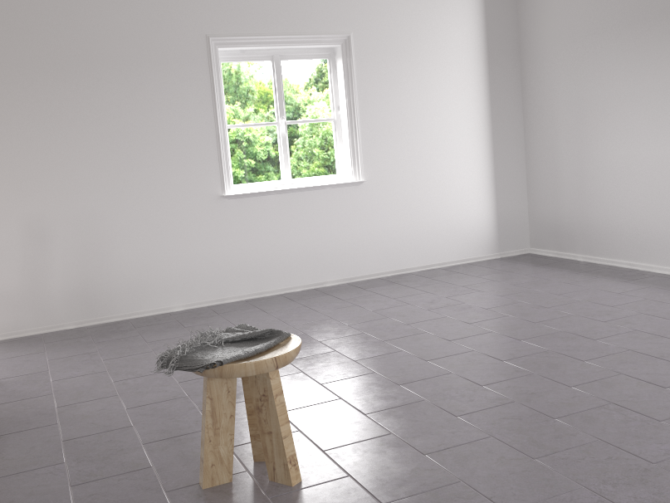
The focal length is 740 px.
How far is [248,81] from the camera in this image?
601 centimetres

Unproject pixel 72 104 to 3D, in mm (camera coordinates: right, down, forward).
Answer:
(-1895, -1059, 5295)

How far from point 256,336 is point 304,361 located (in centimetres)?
138

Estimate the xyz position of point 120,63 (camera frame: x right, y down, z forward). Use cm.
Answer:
(-158, -139, 540)

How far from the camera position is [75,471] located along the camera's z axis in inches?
113

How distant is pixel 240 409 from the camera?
134 inches

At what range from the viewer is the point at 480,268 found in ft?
21.2

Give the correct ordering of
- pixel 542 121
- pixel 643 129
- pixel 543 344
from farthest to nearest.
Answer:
1. pixel 542 121
2. pixel 643 129
3. pixel 543 344

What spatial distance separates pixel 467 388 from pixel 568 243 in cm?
352

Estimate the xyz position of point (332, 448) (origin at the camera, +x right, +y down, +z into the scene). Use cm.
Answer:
(-1, 77, 289)

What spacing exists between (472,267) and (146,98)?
10.2 ft

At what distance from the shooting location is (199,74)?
564 cm

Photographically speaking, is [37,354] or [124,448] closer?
[124,448]

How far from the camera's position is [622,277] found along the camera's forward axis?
5572 millimetres

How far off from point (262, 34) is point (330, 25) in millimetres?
594

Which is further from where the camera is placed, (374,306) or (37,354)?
(374,306)

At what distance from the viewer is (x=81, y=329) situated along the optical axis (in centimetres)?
539

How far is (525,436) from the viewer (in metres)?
2.84

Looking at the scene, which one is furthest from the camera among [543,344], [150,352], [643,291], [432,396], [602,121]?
[602,121]

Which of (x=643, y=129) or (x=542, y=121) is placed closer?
(x=643, y=129)

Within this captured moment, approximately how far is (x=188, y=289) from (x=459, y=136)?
9.08ft

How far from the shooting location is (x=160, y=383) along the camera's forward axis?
3923mm

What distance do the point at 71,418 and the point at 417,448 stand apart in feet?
5.54
